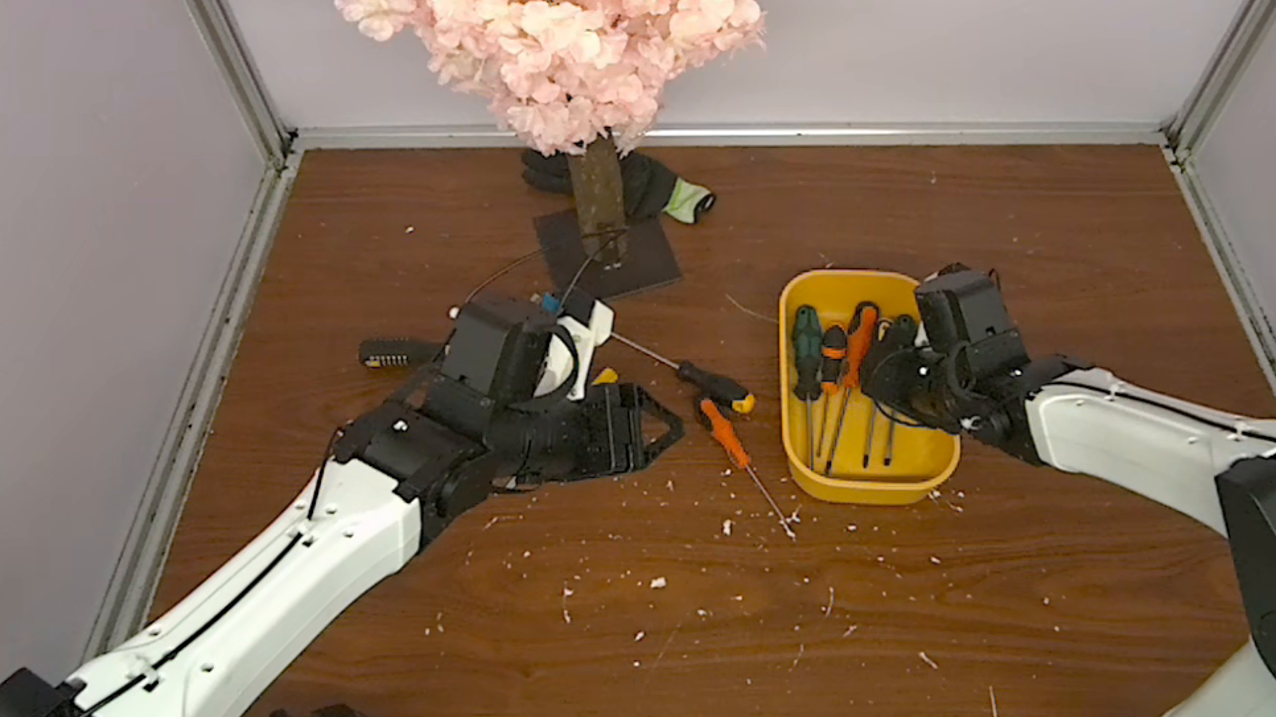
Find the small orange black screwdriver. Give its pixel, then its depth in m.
(832, 351), 1.003 m
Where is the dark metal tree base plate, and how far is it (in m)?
(646, 260), 1.113 m
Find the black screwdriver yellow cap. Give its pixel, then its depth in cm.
(744, 404), 96.6 cm
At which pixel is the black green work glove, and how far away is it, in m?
(651, 190), 1.157 m
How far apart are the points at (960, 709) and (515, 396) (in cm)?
48.2
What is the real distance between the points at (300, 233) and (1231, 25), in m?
1.132
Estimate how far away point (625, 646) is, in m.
0.839
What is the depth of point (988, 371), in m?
0.739
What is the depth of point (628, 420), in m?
0.715
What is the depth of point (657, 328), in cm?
105.8
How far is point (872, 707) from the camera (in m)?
0.805
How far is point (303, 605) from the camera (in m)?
0.489
